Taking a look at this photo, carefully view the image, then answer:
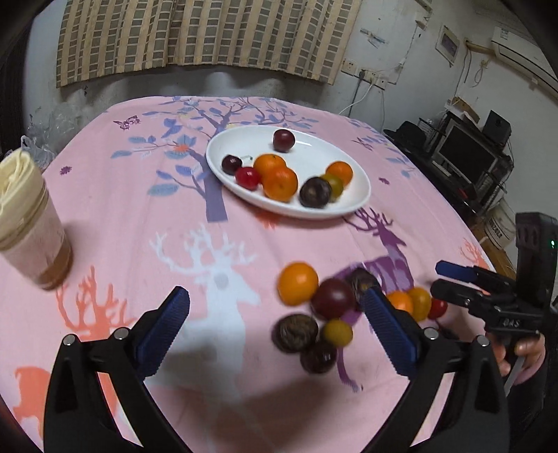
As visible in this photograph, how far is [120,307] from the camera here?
0.447ft

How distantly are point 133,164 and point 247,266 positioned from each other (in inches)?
9.22

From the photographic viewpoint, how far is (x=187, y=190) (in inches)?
9.86

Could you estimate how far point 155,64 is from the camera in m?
0.522

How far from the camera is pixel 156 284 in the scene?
0.162 meters

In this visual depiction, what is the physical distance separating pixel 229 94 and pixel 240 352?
1.064 metres

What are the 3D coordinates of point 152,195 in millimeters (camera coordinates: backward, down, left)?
(-229, -41, 150)

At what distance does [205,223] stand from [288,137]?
0.745 feet

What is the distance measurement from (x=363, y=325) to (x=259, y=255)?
0.410ft

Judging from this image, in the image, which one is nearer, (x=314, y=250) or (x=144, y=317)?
(x=144, y=317)

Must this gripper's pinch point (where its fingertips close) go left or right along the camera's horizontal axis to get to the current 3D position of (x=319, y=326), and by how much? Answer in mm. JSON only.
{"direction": "right", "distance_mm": 39}

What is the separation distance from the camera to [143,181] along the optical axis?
24.0 centimetres

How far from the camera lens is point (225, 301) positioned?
0.171 meters

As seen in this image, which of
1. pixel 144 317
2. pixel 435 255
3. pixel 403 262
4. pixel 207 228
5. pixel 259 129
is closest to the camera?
pixel 144 317

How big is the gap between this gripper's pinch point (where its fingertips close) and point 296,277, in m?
0.045

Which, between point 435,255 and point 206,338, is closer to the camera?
point 206,338

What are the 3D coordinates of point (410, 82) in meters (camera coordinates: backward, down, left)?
(-0.937, -0.950, -0.871)

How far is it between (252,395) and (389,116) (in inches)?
59.50

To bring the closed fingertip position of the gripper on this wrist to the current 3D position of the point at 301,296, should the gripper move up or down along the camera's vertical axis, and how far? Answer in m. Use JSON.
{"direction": "down", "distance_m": 0.020}

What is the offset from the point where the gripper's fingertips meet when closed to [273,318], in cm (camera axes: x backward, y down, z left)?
(-4.0, 4.0, 0.2)

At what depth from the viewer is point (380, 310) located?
0.290 feet

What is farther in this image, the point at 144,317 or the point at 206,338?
the point at 206,338

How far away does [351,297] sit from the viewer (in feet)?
0.548

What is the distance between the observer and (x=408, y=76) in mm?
904

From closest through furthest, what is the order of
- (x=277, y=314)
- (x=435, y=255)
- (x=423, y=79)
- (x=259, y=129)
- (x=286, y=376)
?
1. (x=286, y=376)
2. (x=277, y=314)
3. (x=435, y=255)
4. (x=259, y=129)
5. (x=423, y=79)

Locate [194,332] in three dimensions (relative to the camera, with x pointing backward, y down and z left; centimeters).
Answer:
(-14.5, 8.0, 6.3)

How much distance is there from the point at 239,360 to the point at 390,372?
14.0cm
